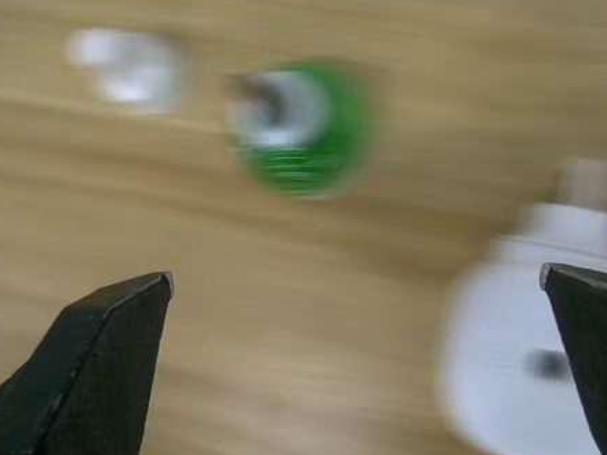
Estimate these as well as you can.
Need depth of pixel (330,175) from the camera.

I'd estimate 0.191 m.

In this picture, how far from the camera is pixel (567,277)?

0.096 m, roughly.

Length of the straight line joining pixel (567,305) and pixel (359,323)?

About 0.105 m apart.

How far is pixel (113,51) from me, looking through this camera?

0.207 m, roughly.

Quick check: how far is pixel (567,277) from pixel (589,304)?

About 0.009 m, straight-line.

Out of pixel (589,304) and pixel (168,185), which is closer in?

The nearer one is pixel (589,304).

